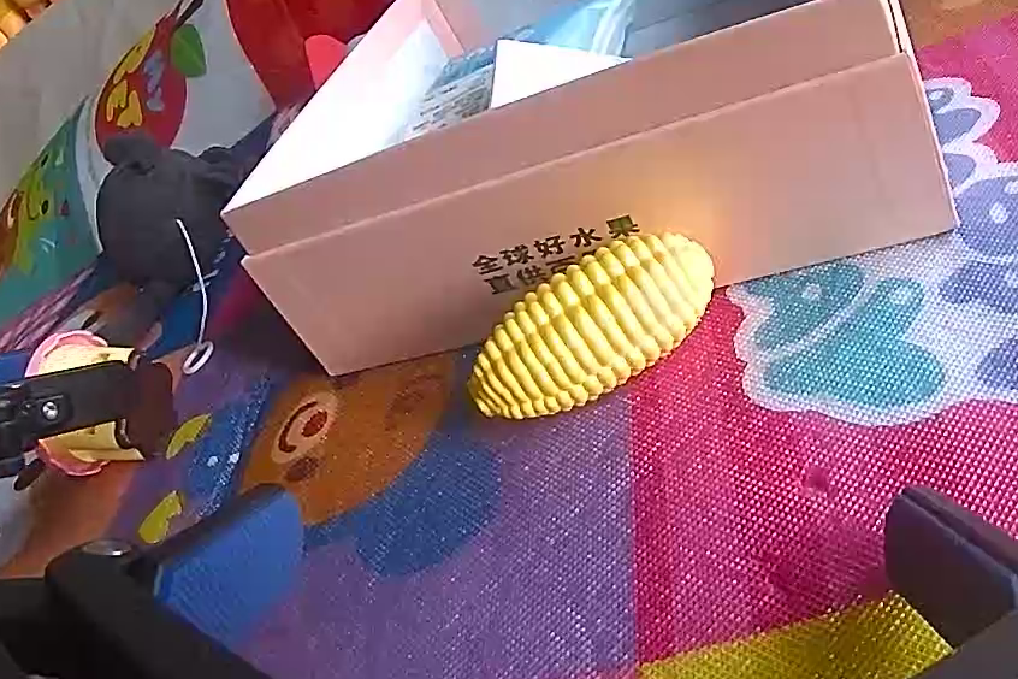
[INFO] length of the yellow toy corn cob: 7 cm
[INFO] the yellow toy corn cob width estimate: 3 cm
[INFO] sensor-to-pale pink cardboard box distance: 20 cm
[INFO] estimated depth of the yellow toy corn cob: 21 cm
